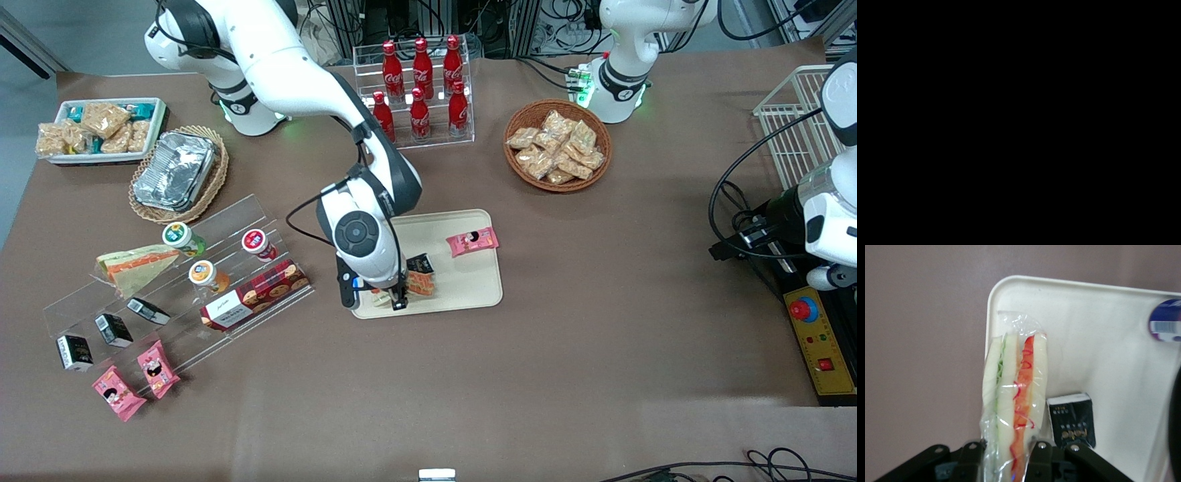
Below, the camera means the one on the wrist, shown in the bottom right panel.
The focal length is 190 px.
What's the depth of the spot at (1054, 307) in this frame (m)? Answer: 0.228 m
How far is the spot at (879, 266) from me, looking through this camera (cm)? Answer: 21.7 cm
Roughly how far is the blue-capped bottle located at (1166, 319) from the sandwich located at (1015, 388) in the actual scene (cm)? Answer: 18.5 cm
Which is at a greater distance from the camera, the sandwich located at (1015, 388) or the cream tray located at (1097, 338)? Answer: the cream tray
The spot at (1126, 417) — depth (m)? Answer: 0.261 m
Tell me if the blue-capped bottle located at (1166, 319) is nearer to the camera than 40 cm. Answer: yes
